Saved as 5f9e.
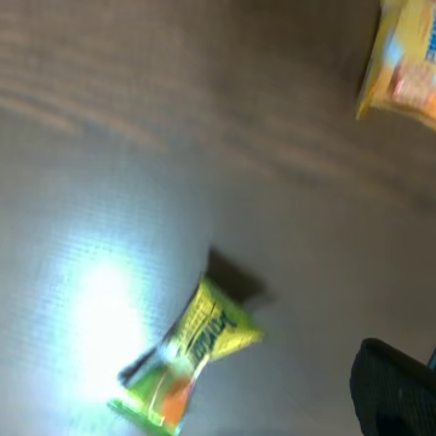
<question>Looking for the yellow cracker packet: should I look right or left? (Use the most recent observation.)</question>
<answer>Right</answer>
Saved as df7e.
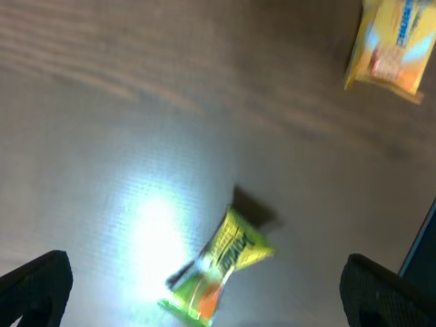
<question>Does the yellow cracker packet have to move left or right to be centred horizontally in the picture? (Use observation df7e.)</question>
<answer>Left</answer>
